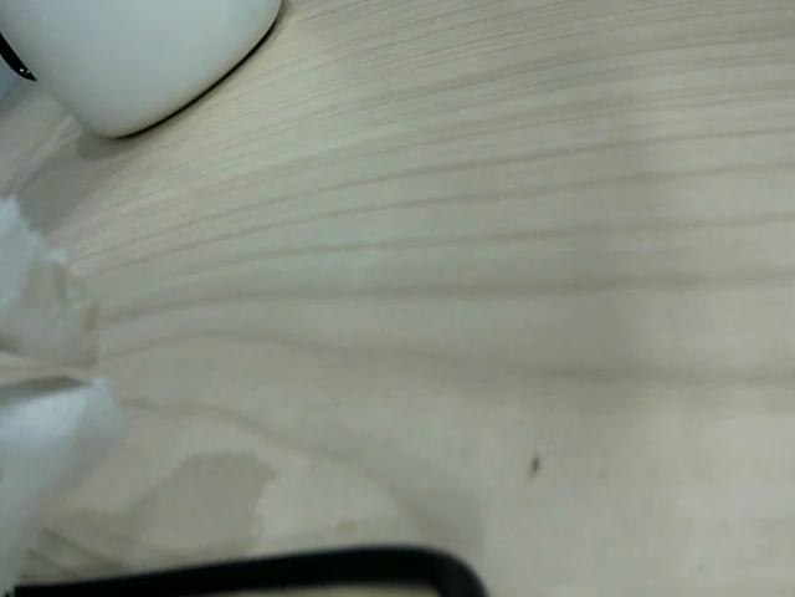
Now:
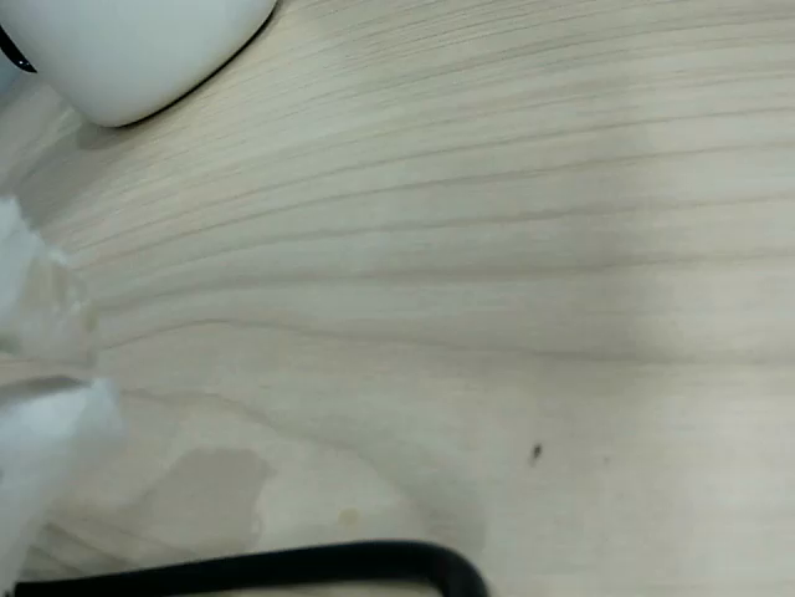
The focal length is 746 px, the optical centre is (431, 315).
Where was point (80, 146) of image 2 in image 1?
[80, 155]
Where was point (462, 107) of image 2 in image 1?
[464, 124]
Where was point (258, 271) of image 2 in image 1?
[259, 284]
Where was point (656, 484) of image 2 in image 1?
[653, 498]
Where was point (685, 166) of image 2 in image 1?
[684, 185]
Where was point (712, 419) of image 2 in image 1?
[709, 435]
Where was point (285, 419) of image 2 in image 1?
[284, 431]
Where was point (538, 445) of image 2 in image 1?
[536, 459]
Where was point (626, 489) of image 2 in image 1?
[624, 502]
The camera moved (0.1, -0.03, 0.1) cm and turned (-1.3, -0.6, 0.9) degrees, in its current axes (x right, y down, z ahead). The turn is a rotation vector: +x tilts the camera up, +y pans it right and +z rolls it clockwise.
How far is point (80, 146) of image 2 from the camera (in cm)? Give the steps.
Match in image 1: (80, 155)
Lens distortion: too large to triangulate
Estimated depth: about 21.5 cm
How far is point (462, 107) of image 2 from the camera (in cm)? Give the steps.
Match in image 1: (464, 124)
Lens distortion: too large to triangulate
Estimated depth: about 11.9 cm
